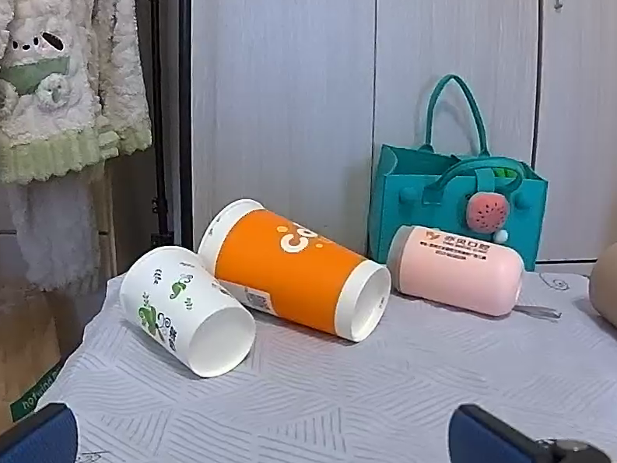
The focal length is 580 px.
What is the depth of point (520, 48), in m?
1.024
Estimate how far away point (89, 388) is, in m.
0.353
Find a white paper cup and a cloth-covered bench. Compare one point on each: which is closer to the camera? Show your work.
White paper cup: at (188, 311), depth ~ 36.7 cm
Cloth-covered bench: at (311, 447), depth ~ 30.8 cm
Compare the depths: 30.8 < 36.7
Answer: cloth-covered bench
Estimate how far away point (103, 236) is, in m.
1.232
